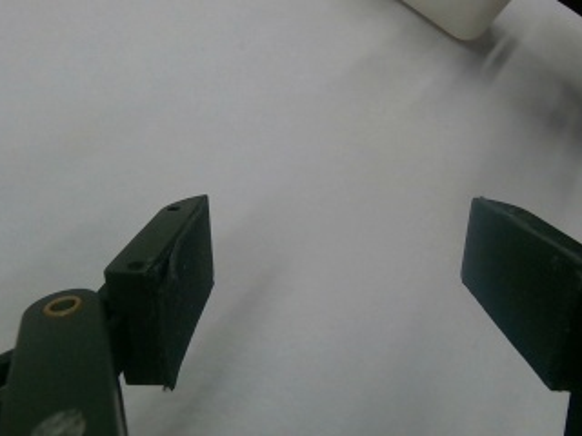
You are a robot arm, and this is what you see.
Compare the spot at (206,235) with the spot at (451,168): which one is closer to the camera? The spot at (206,235) is in front.
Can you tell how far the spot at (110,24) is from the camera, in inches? Somewhere near 8.5 inches.
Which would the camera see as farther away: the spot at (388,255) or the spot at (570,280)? The spot at (388,255), I'd say.
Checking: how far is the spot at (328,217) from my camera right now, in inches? 7.7 inches, roughly.
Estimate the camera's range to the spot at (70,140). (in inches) The depth is 6.8 inches.
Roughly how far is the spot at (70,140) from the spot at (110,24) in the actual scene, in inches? Straight line: 3.3 inches.
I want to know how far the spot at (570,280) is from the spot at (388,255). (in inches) Best guess: 4.9 inches.
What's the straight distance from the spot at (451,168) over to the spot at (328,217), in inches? Around 3.9 inches.
